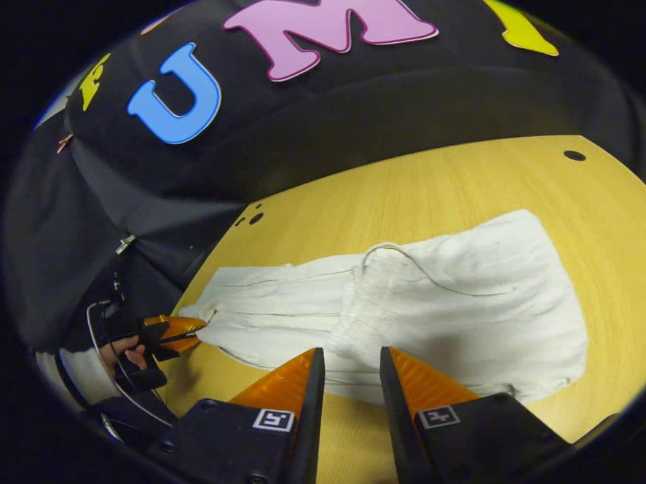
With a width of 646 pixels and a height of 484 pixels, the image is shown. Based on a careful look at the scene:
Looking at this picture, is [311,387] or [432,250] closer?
[311,387]

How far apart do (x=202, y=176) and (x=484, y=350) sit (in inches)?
31.96

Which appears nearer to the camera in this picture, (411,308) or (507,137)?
(411,308)

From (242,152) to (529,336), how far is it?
704 mm

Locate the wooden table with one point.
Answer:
(615, 223)

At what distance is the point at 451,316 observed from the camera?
0.189m

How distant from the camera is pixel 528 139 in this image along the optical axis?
35.4 centimetres

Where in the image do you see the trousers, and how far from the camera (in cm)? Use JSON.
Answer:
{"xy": [432, 303], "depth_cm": 21.1}

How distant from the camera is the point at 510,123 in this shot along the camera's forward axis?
0.349m

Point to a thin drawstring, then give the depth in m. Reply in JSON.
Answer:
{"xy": [417, 264], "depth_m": 0.256}

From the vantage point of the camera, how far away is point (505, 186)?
0.986 ft

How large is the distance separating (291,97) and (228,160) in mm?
287

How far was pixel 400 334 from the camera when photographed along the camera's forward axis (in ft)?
0.671

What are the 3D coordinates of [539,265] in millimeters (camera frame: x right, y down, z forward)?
(225, 25, 166)

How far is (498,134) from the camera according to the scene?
1.276 ft

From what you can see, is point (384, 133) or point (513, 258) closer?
point (513, 258)

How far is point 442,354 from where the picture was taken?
0.166m

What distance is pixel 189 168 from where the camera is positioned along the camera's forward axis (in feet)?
2.044

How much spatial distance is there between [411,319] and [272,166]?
1.866ft

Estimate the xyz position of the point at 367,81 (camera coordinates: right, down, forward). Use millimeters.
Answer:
(78, -372, 365)
